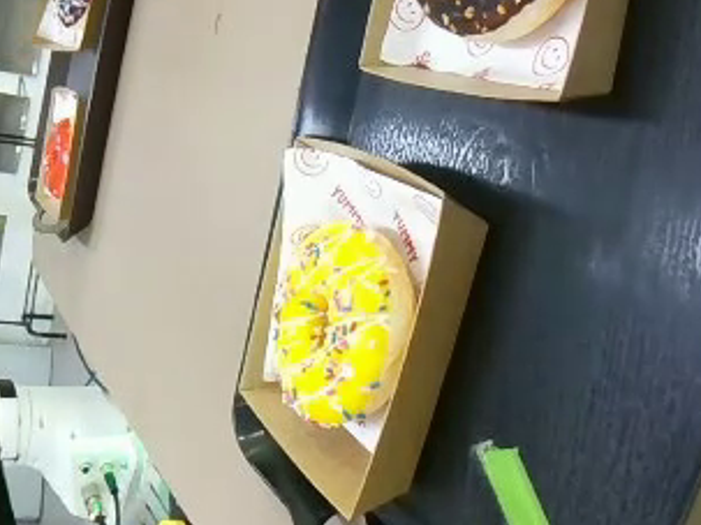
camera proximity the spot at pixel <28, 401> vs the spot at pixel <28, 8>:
The spot at pixel <28, 401>.
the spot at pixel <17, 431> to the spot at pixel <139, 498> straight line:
0.181 meters.
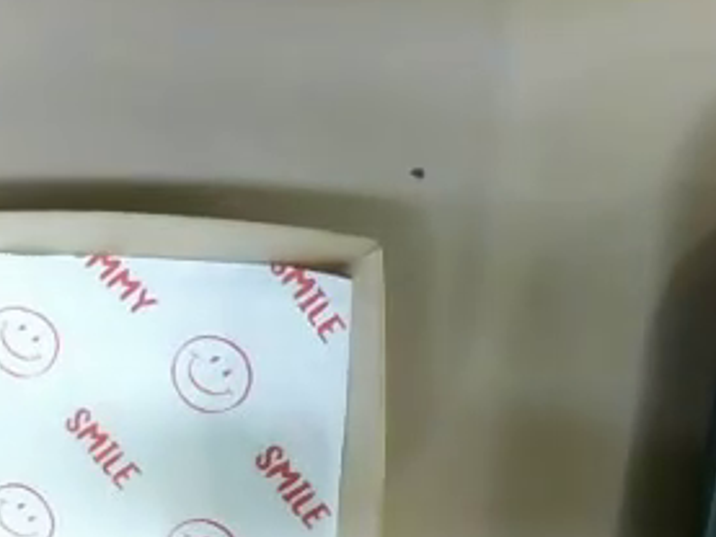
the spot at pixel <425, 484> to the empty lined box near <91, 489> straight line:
0.077 meters.
